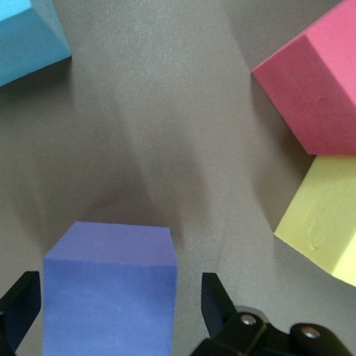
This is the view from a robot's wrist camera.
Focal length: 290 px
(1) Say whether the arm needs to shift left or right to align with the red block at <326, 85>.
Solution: Right, as far as I can tell.
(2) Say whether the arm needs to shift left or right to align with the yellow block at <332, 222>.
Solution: Right, as far as I can tell.
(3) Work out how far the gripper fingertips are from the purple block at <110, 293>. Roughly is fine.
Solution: The gap is 0.04 m.
